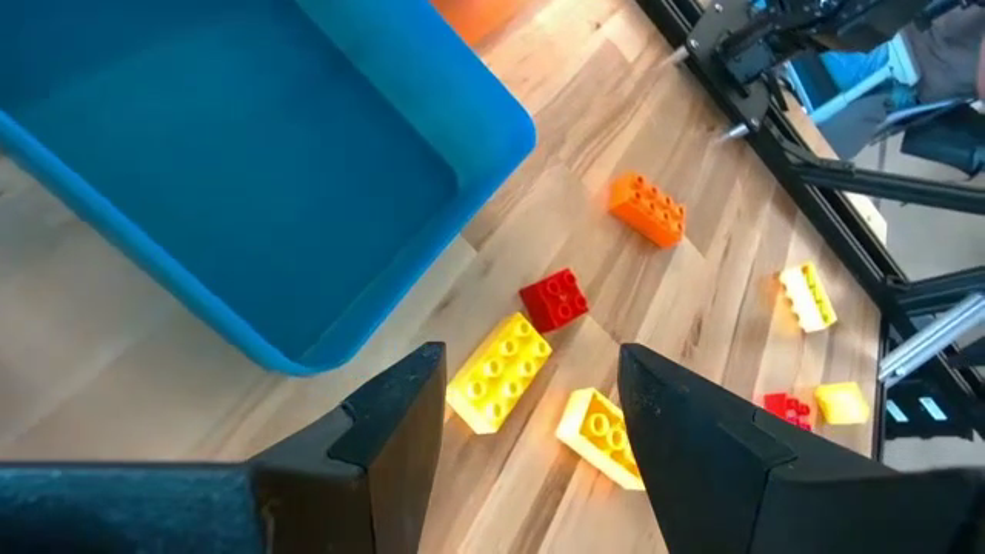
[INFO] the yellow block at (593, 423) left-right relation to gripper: right
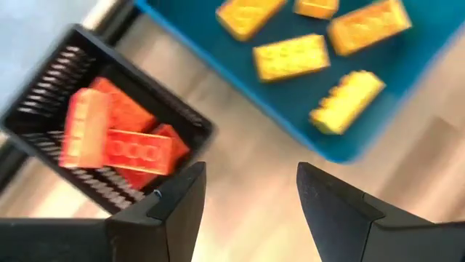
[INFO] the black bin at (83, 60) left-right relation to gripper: left
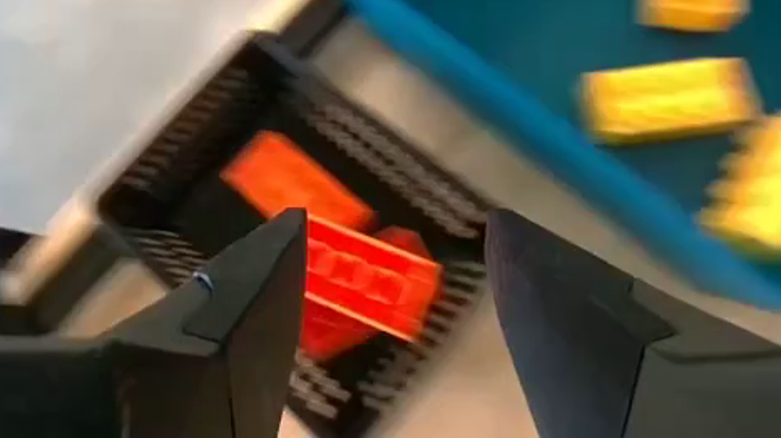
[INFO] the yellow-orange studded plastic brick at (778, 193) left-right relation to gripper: right
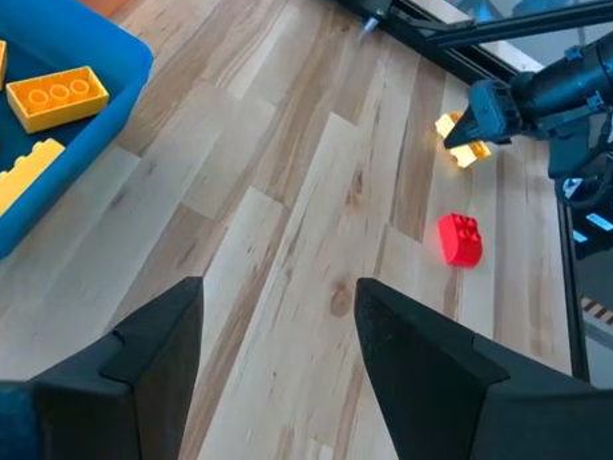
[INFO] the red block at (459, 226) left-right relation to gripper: right
